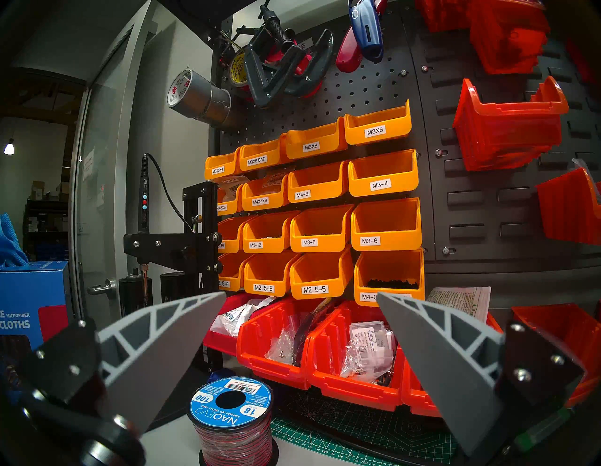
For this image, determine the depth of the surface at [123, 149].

80.9 centimeters.

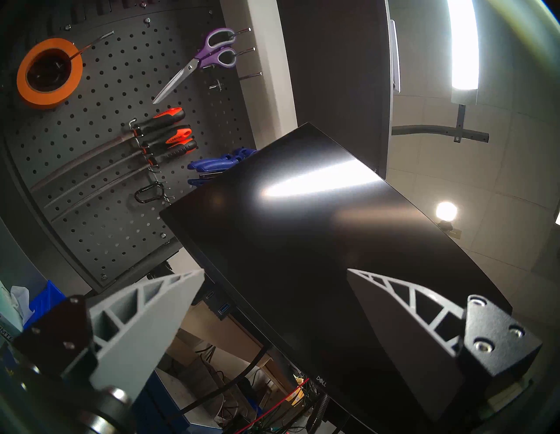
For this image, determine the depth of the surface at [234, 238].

29.8 centimeters.

